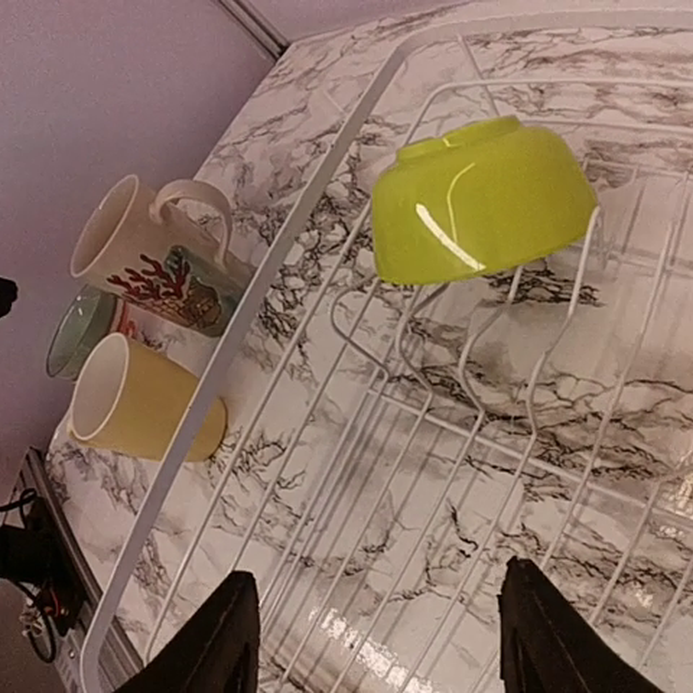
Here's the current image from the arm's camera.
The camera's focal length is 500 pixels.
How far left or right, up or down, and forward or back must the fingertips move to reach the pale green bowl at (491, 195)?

Right by 4.6 cm; up by 5.9 cm; forward by 12.5 cm

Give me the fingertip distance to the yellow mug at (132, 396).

25.4 cm

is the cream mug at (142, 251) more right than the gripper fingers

Nope

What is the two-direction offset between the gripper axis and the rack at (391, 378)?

Right by 1.4 cm; down by 6.5 cm

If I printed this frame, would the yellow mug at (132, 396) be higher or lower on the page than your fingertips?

Higher

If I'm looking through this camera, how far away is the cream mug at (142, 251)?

33.0 cm

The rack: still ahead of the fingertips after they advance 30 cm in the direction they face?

Nope

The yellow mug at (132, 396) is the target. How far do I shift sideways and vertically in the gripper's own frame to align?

Left by 15.2 cm; down by 7.2 cm

